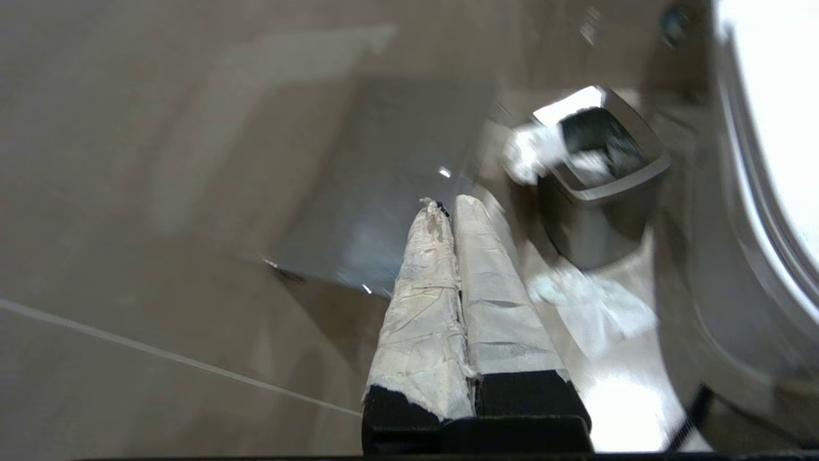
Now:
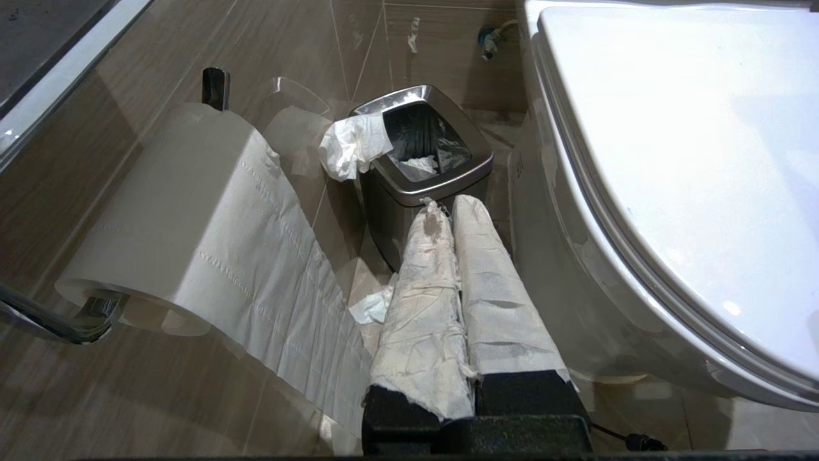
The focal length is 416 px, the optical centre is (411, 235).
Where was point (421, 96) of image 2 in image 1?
[596, 100]
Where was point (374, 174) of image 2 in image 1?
[549, 177]
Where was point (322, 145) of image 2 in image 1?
[505, 153]
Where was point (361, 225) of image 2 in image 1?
[533, 213]
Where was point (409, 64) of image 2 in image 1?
[584, 56]
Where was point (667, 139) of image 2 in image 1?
out of view
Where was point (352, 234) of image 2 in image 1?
[525, 223]
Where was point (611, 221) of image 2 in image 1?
[784, 240]
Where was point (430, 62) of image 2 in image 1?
[607, 49]
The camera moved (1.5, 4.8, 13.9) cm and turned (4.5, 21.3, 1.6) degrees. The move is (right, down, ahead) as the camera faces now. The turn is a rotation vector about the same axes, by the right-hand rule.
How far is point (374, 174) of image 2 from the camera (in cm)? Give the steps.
Match in image 1: (549, 177)
Lens distortion: small
Corrected for the turn = (549, 177) rotated by (-4.5, -21.3, -1.6) degrees = (388, 211)
Disparity in y = 211 - 174 = 37 px
Pixels from centre = 211 - 235 = -24 px
Depth = (focal length * move down - pixels from centre * move ahead) / disparity = (416 * 4.8 - (-24) * 13.9) / 37 = (1996.8 - (-333.6)) / 37 = 2330.4 / 37 = 63.0 cm
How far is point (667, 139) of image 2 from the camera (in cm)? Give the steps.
Match in image 1: out of view, so can't triangulate
Depth: about 42.0 cm
